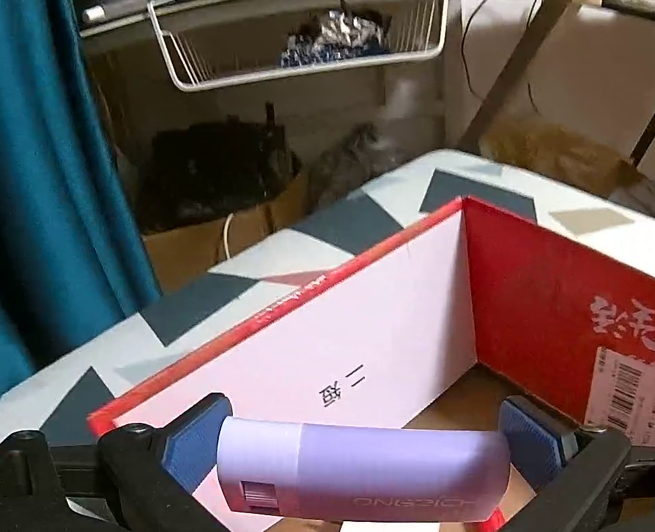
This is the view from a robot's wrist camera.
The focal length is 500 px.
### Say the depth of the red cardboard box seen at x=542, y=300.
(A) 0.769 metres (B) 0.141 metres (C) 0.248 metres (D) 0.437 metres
(C) 0.248 metres

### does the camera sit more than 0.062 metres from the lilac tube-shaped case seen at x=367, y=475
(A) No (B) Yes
(B) Yes

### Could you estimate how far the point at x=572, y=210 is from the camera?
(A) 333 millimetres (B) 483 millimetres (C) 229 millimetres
(B) 483 millimetres

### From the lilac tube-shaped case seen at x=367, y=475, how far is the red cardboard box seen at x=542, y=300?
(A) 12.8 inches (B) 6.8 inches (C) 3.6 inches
(B) 6.8 inches

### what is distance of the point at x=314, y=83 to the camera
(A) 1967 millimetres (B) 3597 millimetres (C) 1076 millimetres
(C) 1076 millimetres

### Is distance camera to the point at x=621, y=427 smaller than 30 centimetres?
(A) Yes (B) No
(A) Yes

